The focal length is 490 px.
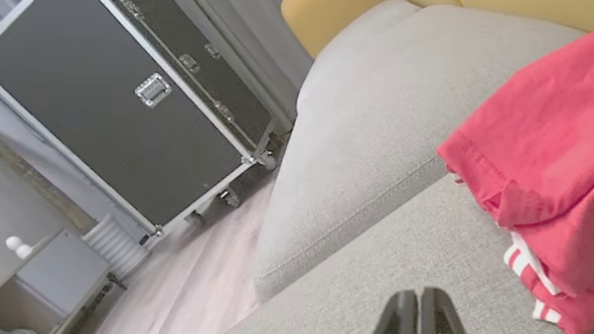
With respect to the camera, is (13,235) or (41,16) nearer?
(41,16)

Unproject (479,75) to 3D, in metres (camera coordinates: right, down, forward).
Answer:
(0.229, -0.119, 0.619)

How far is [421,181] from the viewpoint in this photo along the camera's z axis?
57.8 cm

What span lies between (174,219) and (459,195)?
269.6cm

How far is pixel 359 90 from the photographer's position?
3.270ft

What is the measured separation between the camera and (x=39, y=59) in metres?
2.71

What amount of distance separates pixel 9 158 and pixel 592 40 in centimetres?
362.8

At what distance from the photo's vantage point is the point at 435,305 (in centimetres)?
9.3

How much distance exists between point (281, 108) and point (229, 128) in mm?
1098

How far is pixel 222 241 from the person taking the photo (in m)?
2.49

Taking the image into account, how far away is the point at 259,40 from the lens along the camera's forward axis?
3.72 metres

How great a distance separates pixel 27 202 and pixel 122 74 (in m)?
1.39

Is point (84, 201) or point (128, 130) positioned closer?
point (128, 130)

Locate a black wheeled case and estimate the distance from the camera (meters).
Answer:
(126, 98), 2.729 meters

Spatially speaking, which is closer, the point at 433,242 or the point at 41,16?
the point at 433,242

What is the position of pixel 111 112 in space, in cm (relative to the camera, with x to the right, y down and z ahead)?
(-88.3, -24.3, 276.0)

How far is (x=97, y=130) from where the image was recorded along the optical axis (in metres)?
2.80

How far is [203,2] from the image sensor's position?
3.68 metres
